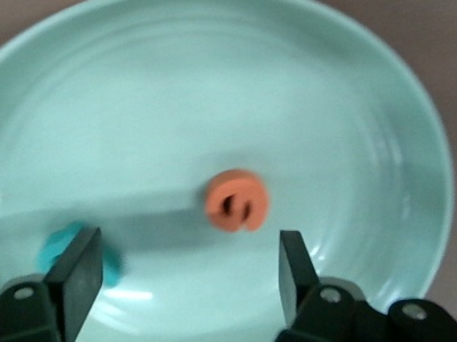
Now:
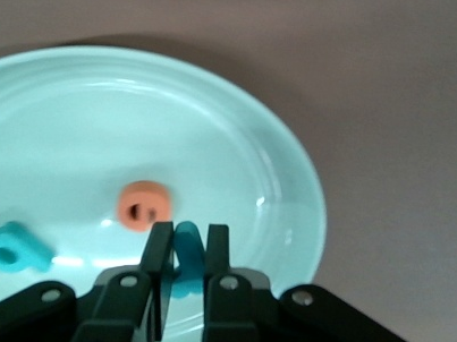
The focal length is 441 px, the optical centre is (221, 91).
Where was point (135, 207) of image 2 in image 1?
[228, 200]
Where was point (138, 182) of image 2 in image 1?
[230, 171]
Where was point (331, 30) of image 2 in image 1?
out of view
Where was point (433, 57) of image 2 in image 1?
out of view
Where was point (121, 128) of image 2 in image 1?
[219, 101]
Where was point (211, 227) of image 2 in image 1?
on the gripper
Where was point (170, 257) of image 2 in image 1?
on the gripper
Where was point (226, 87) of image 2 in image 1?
[355, 41]
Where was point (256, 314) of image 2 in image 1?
on the gripper
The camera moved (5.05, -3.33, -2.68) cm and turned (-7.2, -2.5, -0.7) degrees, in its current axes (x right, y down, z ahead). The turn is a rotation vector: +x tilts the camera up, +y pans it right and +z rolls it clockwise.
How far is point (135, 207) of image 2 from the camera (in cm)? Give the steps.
In image 1: (228, 200)
Lens distortion: small
Corrected for the turn = (228, 200) rotated by (7.2, 2.5, 0.7) degrees = (246, 143)
Disparity in x = 246 − 135 = 111 px
Pixels from centre = 246 − 221 = 25 px
Depth = (focal length × move right − pixels from centre × move ahead) ÷ disparity = (441 × 5.05 − 25 × (-2.68)) ÷ 111 = (2227.05 − (-67)) ÷ 111 = 2294.05 ÷ 111 = 20.7 cm
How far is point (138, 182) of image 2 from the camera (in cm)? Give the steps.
In image 1: (230, 171)
Lens distortion: small
Corrected for the turn = (230, 171) rotated by (7.2, 2.5, 0.7) degrees = (248, 115)
Disparity in x = 248 − 138 = 110 px
Pixels from centre = 248 − 221 = 27 px
Depth = (focal length × move right − pixels from centre × move ahead) ÷ disparity = (441 × 5.05 − 27 × (-2.68)) ÷ 110 = (2227.05 − (-72.36)) ÷ 110 = 2299.41 ÷ 110 = 20.9 cm
